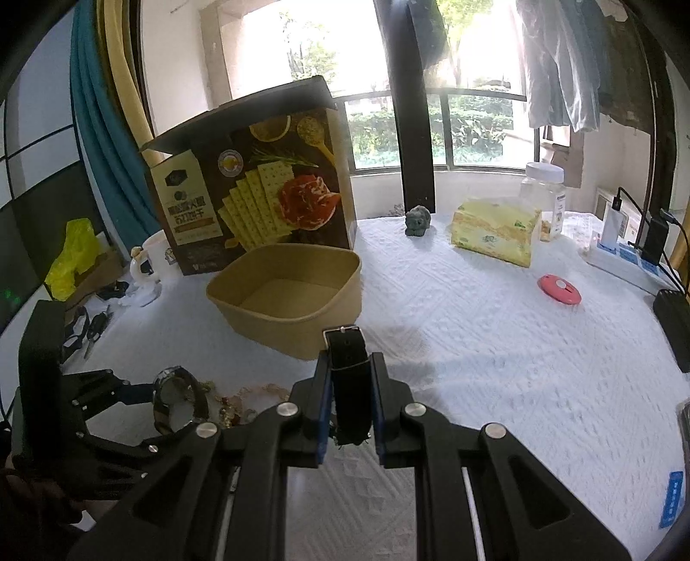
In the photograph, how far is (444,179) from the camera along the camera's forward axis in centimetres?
173.8

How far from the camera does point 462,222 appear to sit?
0.33m

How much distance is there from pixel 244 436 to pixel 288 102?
0.35 metres

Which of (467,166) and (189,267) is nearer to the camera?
(189,267)

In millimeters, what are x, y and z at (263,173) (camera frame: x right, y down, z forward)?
(-114, -155, 317)

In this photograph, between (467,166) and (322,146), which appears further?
(467,166)

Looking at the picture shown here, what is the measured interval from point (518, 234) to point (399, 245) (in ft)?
0.57

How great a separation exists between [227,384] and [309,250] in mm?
174

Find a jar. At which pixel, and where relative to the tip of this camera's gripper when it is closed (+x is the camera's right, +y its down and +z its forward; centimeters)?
[541,199], offset (28.0, -16.7, 16.4)

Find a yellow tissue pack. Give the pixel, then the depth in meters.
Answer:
[496, 235], 0.296 meters

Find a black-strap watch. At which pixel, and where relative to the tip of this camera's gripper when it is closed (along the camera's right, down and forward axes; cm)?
(348, 371), offset (-0.1, -0.4, -2.7)

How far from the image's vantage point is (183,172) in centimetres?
31.4

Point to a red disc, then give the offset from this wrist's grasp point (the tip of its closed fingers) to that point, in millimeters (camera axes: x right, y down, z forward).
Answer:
[559, 289], offset (233, -36, 97)

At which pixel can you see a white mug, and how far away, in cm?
(151, 255), 40.1 cm

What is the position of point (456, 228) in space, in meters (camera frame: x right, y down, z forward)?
(0.148, -0.084, 0.335)

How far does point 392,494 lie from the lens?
0.13 metres

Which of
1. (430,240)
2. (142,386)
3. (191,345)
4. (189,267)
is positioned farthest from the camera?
(189,267)

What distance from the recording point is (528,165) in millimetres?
296

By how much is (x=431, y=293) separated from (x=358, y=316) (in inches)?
3.38

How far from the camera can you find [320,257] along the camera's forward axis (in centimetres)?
30.0

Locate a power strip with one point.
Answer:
(625,255)

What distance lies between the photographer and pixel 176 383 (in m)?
0.19

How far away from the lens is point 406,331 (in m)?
0.24
